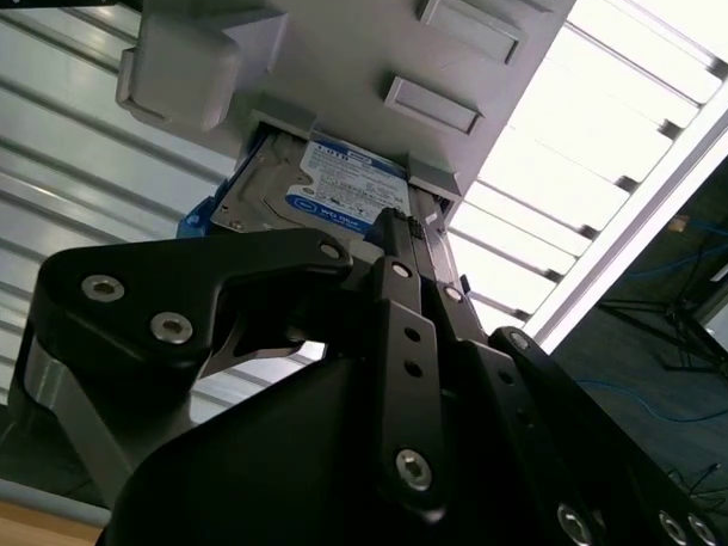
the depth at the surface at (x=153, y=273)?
83 mm
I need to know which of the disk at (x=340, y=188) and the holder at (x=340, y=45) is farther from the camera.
the holder
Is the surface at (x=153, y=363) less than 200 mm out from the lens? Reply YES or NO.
YES
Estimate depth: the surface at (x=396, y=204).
236 mm
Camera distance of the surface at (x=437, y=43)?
261 mm
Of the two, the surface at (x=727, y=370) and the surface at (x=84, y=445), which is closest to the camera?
the surface at (x=84, y=445)
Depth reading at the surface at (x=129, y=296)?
76 mm
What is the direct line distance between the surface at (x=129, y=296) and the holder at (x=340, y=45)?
230 mm
